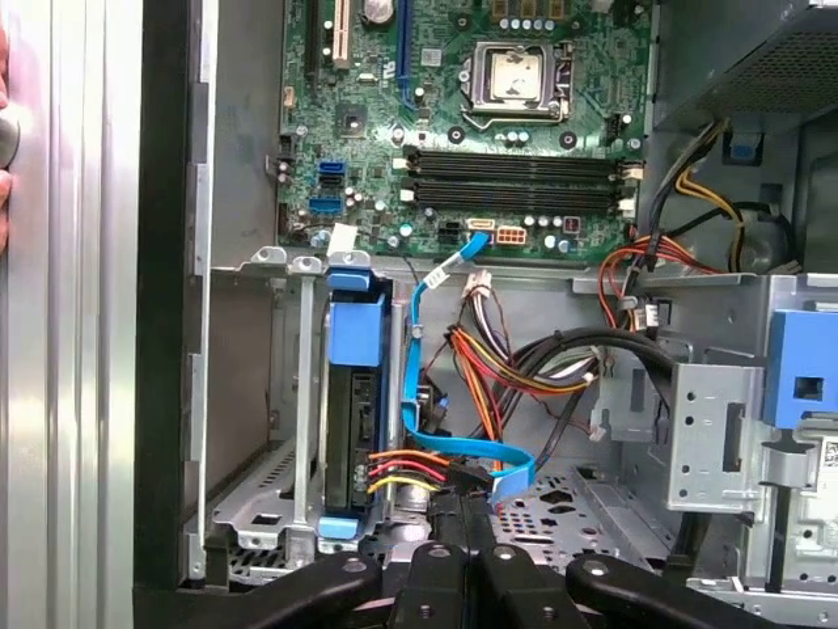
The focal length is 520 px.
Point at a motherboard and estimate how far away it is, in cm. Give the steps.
Location: (443, 121)
Edge pixels: (283, 116), (644, 133)
Size in the image = sqrt((644 - 283)**2 + (133 - 116)**2) = 361 px
Real size ~ 24.4 cm
Depth = focal length * real size / size in the image = 520 * 24.4 / 361 = 35.1 cm
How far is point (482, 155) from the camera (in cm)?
34.4
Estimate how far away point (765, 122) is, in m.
0.328
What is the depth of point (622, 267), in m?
0.348
